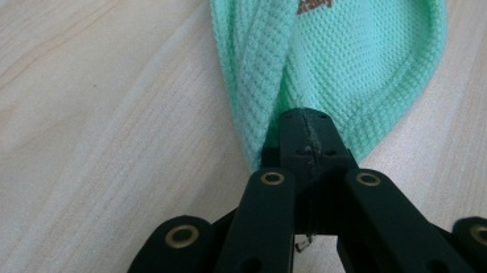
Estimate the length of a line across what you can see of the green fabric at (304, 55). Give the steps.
Physical size ≈ 9.2 cm
Edges: (221, 64), (444, 42)
Size in pixels = √((444 − 221)² + (64 − 42)²) = 224 px
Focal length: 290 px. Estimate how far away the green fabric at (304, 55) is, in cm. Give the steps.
Distance = focal length × physical size / size in pixels = 290 × 9.2 / 224 = 11.9 cm
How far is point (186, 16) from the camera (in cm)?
12.4
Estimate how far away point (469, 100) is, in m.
0.13
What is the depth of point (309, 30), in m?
0.11
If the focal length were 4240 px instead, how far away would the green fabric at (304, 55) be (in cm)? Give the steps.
Distance = focal length × physical size / size in pixels = 4240 × 9.2 / 224 = 174.1 cm
